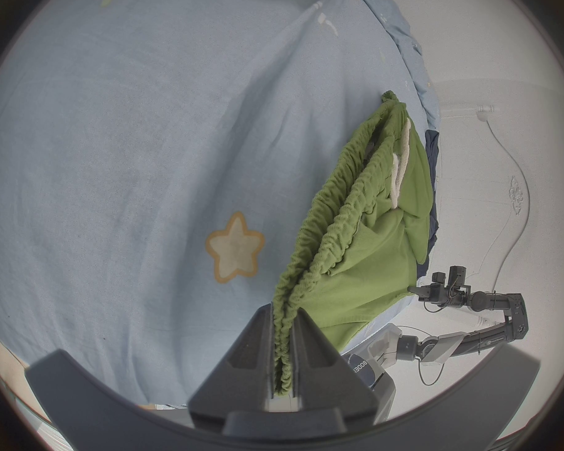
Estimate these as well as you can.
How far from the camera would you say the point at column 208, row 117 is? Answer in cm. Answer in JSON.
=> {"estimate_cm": 6.6}
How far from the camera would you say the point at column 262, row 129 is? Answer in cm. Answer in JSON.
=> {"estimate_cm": 8.6}
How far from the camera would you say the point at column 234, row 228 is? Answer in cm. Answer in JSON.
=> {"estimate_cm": 8.5}
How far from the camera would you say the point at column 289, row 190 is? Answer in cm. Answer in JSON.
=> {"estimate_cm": 10.5}
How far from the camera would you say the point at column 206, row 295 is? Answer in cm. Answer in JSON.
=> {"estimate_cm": 7.8}
